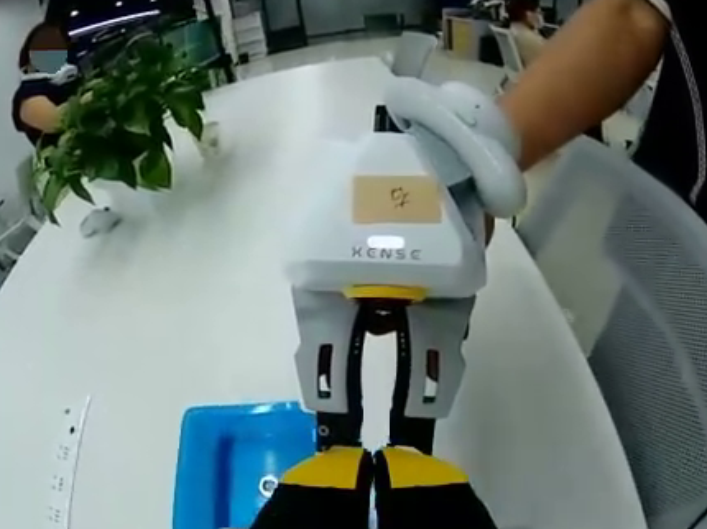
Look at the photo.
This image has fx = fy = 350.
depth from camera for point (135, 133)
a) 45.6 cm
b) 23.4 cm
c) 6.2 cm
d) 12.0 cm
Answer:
a) 45.6 cm
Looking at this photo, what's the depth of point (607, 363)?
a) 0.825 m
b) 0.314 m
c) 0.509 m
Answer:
b) 0.314 m
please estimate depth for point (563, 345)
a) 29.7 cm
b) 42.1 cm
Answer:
a) 29.7 cm
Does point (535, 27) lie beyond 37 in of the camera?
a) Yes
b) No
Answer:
a) Yes
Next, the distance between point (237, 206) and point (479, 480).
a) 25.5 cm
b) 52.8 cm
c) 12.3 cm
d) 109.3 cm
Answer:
b) 52.8 cm
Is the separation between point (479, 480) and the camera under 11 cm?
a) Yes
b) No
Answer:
b) No
